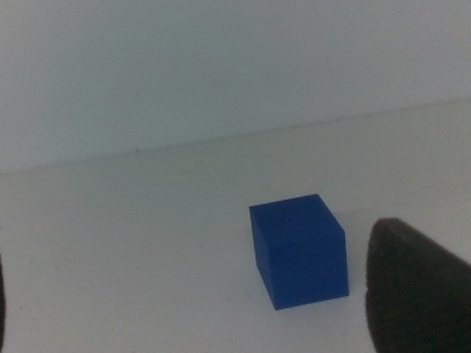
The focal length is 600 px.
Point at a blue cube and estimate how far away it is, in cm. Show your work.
Location: (300, 251)
Opposite edges: (291, 198), (311, 303)
Apparent size = √((311 - 291)² + (303 - 198)²) = 107 px
Physical size ≈ 6.9 cm
Distance = focal length × physical size / apparent size = 600 × 6.9 / 107 = 38.7 cm
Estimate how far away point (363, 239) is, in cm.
44.9
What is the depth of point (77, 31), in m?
0.602
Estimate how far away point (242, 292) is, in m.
0.418
